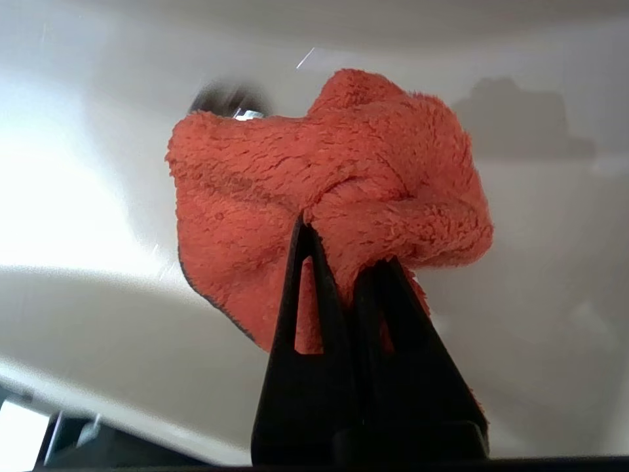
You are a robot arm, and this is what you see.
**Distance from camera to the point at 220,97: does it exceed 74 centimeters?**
no

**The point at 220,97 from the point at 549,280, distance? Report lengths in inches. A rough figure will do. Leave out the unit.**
11

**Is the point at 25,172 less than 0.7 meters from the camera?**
yes

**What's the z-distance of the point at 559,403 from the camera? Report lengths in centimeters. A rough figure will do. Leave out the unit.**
26

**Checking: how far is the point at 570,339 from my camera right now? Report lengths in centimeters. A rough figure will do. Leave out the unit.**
26

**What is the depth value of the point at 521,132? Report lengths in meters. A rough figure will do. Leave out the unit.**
0.26

